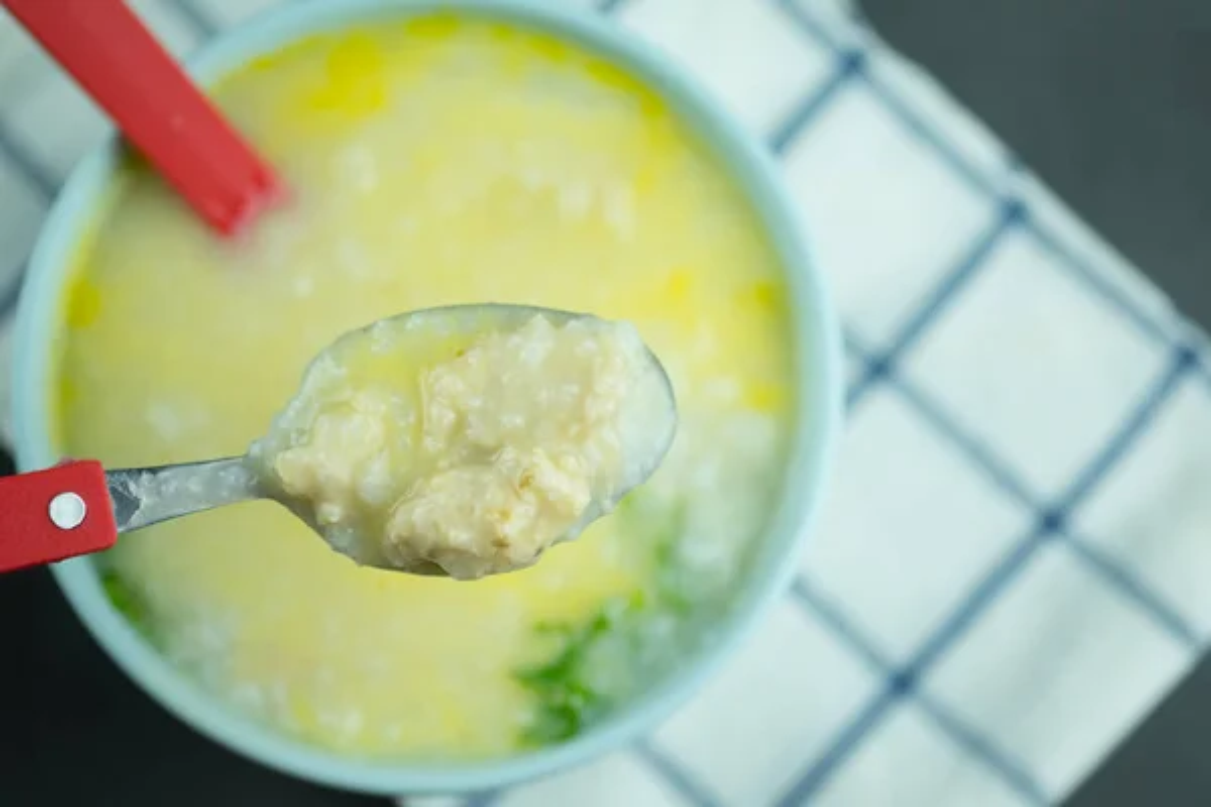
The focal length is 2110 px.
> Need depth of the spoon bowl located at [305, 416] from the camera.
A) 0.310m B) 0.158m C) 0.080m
A
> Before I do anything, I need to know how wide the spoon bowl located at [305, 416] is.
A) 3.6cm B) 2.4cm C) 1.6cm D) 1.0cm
A
